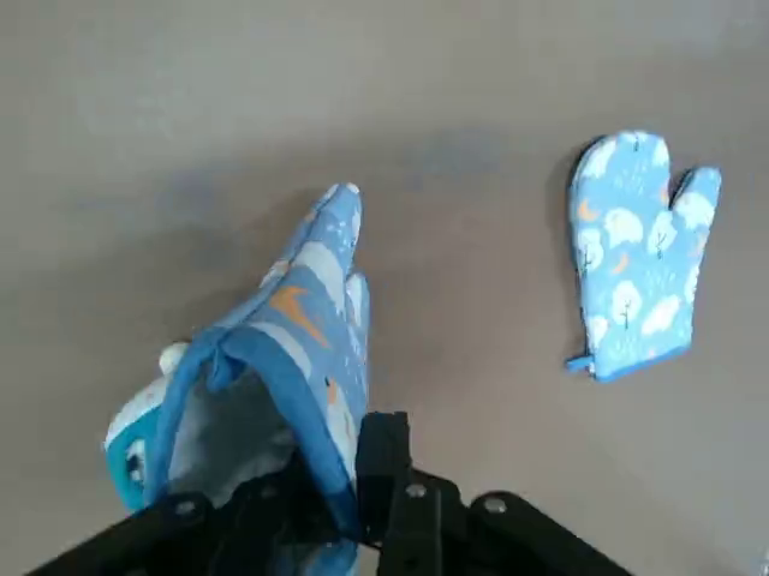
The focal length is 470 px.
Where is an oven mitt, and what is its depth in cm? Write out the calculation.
Position in the image: (639, 237)
Endpoints: (608, 381), (654, 136)
Size in pixels = √((654 − 608)² + (381 − 136)²) = 249 px
True size ≈ 25.9 cm
Depth = focal length × true size ÷ size in pixels = 470 × 25.9 ÷ 249 = 48.9 cm
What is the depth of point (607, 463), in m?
0.591
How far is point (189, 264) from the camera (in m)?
0.374
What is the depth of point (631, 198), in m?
0.440
